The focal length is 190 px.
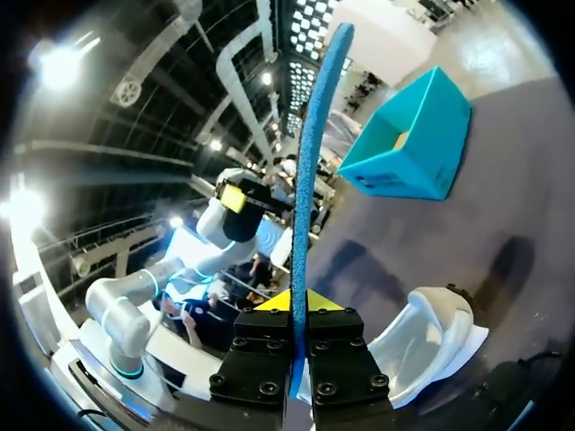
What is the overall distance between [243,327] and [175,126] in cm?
582.2

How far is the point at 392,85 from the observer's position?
13.780ft

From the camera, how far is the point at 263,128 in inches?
282.09

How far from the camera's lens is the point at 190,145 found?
499.6cm

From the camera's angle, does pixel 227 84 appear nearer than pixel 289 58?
Yes

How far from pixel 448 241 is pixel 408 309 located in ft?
0.52

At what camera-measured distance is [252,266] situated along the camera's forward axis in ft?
12.34

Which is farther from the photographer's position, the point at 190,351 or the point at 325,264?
the point at 190,351

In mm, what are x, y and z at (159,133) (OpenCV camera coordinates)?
(-3690, -2295, 3543)

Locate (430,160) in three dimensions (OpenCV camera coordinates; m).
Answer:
(0.228, -0.106, 0.261)

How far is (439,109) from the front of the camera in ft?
0.82

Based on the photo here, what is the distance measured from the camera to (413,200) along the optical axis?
37.5 centimetres

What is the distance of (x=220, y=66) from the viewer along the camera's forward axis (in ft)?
11.83

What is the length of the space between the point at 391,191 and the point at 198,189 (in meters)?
6.69

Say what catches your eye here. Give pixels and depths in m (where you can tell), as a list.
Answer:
- shoe [431, 345]
- insole [310, 180]: 0.075 m

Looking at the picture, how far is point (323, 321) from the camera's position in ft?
0.26

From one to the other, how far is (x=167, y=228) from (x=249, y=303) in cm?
442.7

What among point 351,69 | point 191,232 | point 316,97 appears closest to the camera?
point 316,97
